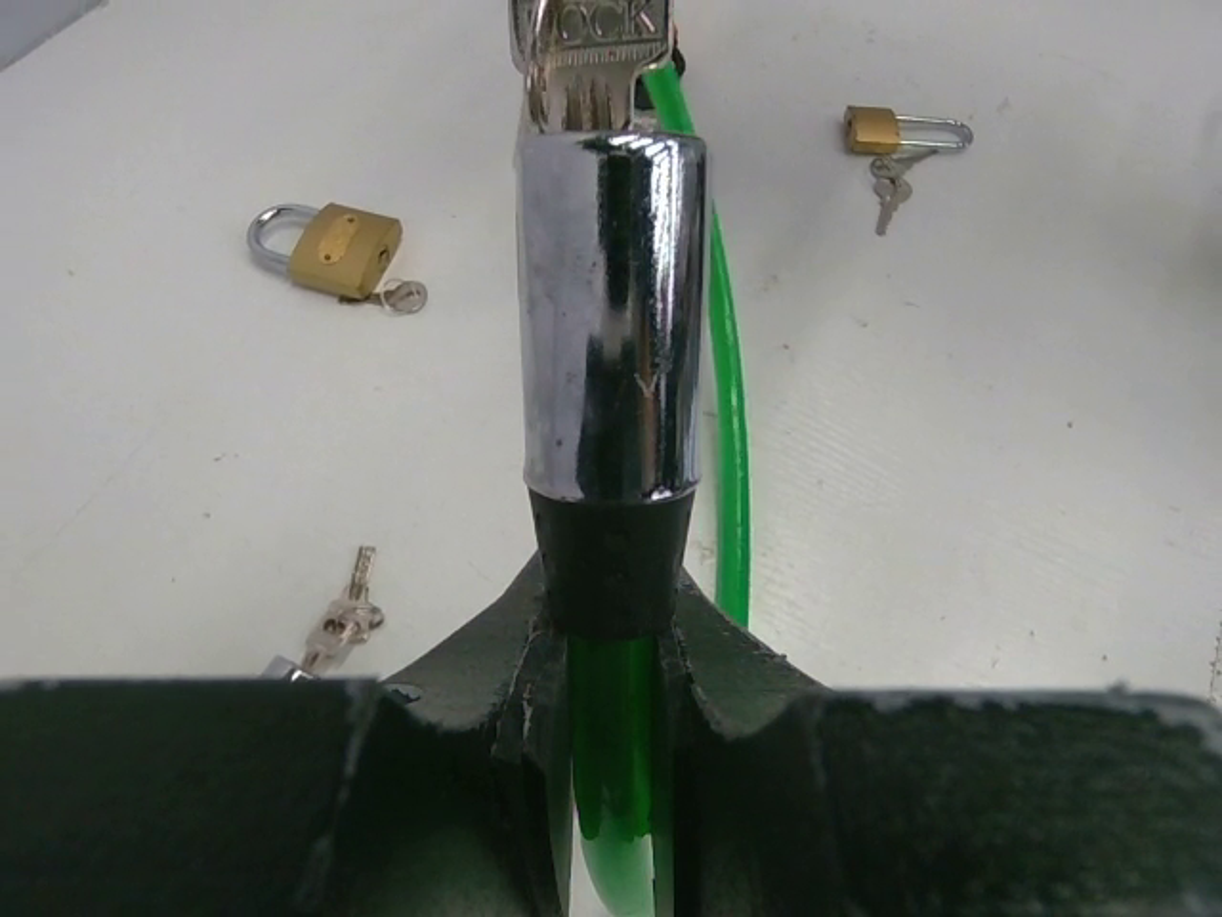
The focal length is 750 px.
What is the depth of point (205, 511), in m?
0.318
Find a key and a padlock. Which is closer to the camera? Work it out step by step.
Key: pixel (587, 56), depth ≈ 8.2 cm
Padlock: pixel (346, 249), depth ≈ 36.5 cm
Comparison: 8.2 < 36.5
Closer to the camera: key
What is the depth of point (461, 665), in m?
0.084
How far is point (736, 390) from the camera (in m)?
0.350
